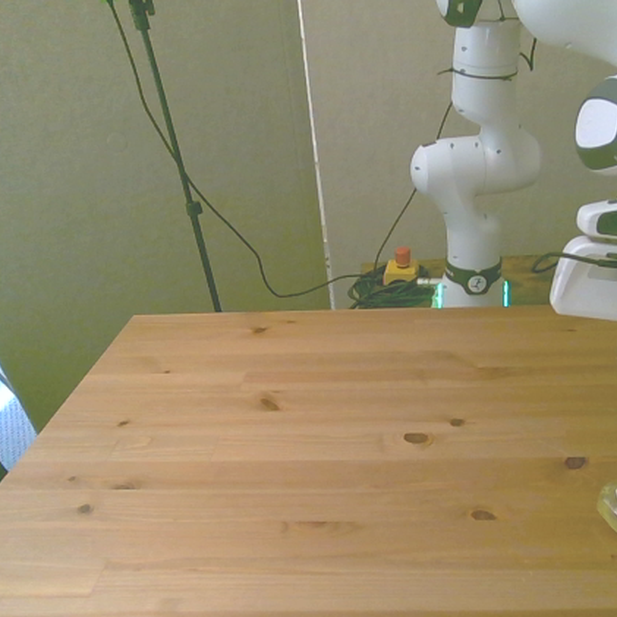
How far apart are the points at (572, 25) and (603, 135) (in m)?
0.208
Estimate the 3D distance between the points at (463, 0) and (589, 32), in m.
0.204
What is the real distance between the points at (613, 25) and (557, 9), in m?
0.065
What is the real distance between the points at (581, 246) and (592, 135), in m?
0.115
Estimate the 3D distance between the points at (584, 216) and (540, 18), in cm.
29.5
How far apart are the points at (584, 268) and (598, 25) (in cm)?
31.5
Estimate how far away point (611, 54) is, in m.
0.675
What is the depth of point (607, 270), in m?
0.541
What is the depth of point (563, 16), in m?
0.653
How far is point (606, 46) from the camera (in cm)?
67.0
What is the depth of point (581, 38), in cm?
67.0
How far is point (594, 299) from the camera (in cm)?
54.9
